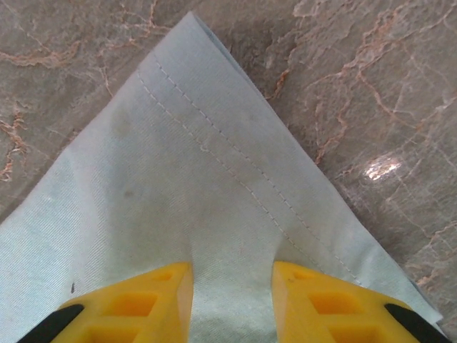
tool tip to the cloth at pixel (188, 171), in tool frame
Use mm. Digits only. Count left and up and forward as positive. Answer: 14, 34, 9
